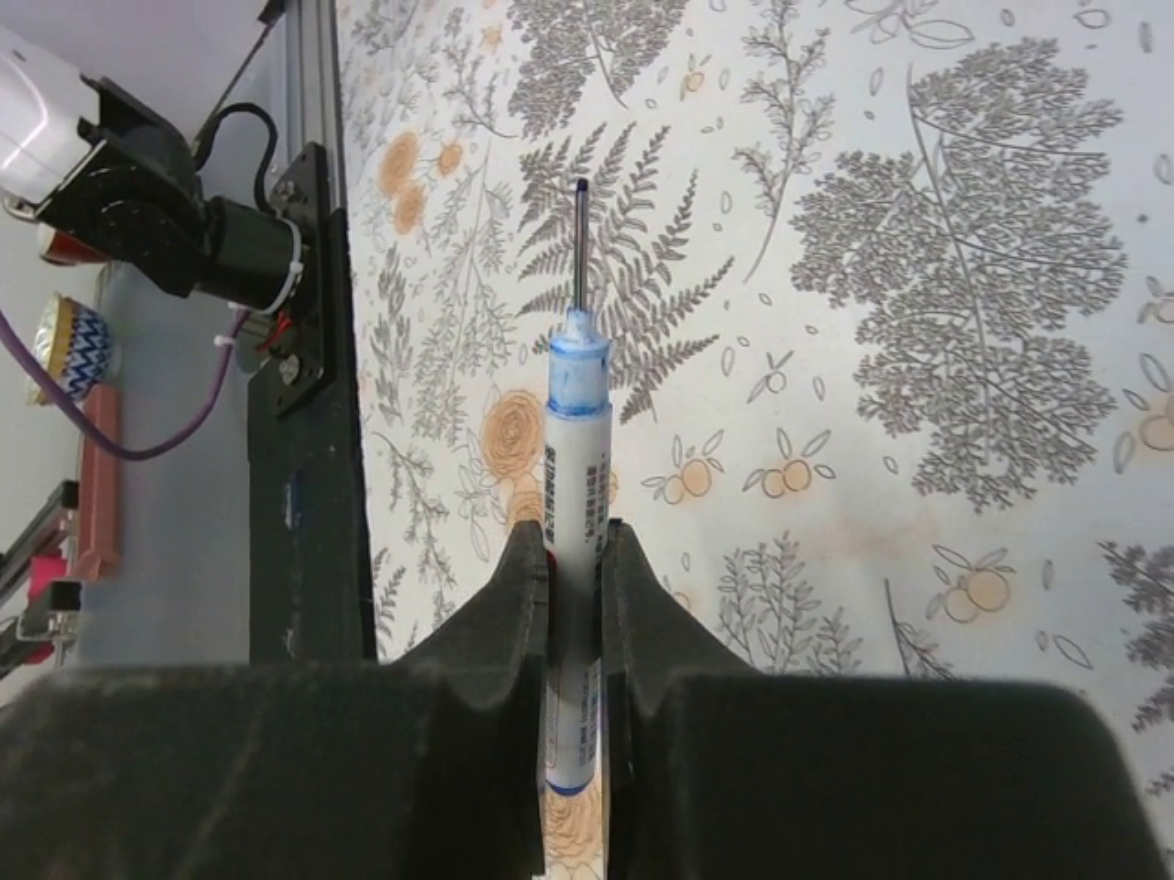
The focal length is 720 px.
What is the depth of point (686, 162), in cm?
27.4
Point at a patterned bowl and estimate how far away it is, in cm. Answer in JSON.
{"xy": [76, 349], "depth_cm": 71.7}
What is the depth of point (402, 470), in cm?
36.5
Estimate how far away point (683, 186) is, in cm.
27.2
